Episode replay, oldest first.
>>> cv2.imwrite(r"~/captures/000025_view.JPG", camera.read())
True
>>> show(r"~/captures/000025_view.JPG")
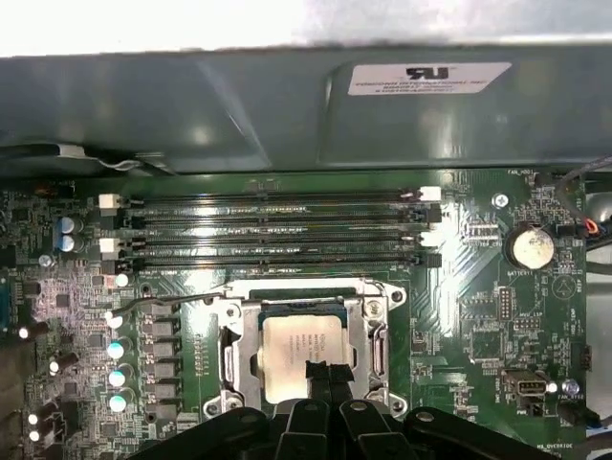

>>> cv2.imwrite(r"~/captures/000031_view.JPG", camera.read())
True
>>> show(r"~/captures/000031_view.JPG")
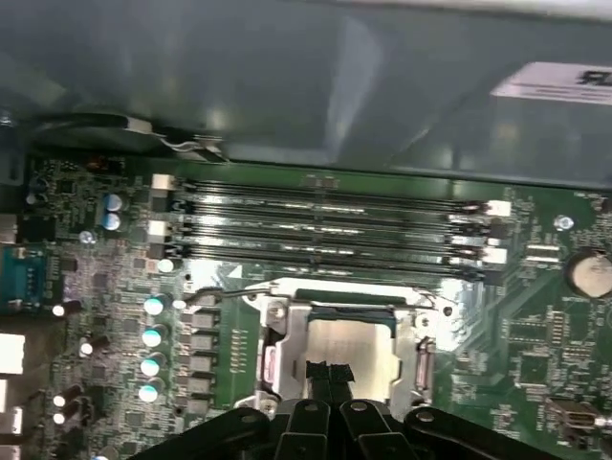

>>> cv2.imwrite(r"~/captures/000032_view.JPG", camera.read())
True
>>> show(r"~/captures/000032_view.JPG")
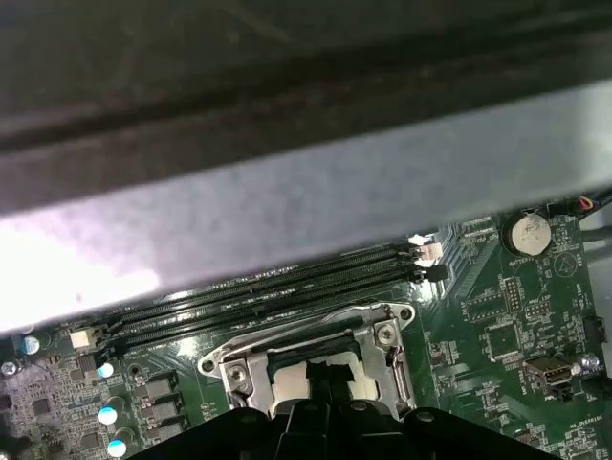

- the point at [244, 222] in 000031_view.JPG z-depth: 18.2cm
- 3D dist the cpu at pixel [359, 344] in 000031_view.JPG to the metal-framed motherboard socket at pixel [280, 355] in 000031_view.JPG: 3.7cm
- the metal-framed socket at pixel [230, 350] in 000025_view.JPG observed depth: 18.2cm
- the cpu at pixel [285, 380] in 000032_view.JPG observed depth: 17.0cm
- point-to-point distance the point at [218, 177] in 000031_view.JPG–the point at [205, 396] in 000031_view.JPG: 10.7cm
